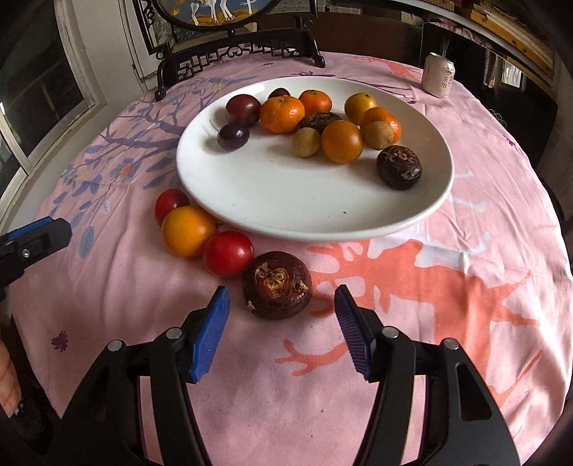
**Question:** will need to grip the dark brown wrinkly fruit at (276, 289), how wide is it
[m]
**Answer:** Probably around 0.039 metres.

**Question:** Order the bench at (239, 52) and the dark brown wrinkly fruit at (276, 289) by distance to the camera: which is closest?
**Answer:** The closer one is the dark brown wrinkly fruit.

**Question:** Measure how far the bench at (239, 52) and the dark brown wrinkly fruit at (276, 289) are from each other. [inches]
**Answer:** Straight line: 21.3 inches.

